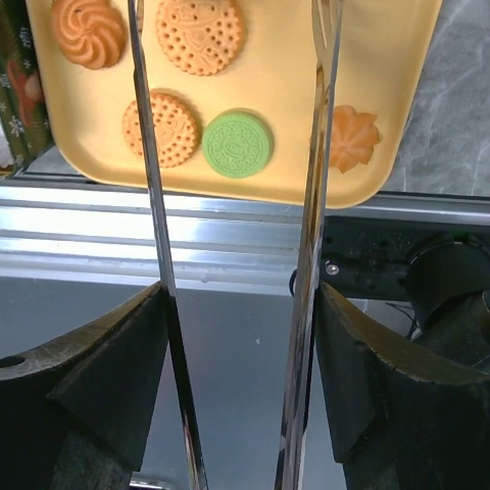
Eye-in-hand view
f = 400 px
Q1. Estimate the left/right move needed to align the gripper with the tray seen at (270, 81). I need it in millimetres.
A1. Right: 13 millimetres

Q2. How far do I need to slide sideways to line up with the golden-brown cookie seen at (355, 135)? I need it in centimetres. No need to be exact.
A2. Right: 7 centimetres

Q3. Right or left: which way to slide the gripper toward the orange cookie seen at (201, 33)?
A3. Left

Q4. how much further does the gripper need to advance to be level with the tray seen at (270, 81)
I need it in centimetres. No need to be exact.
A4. 15 centimetres

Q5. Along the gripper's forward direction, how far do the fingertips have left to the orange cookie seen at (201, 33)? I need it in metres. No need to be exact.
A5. 0.15 metres

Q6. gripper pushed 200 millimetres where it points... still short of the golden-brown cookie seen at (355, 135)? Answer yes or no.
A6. No

